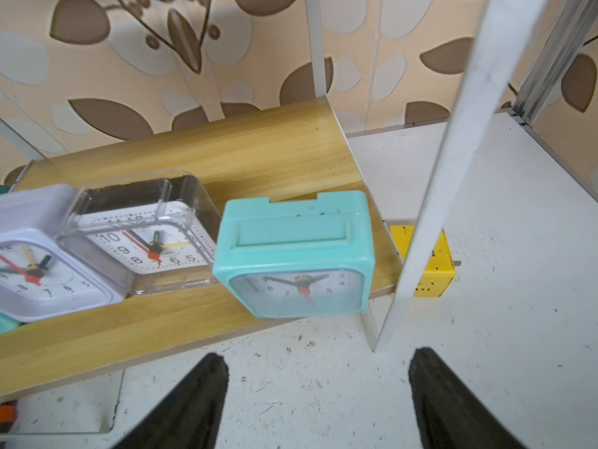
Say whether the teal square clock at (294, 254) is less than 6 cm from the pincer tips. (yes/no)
yes
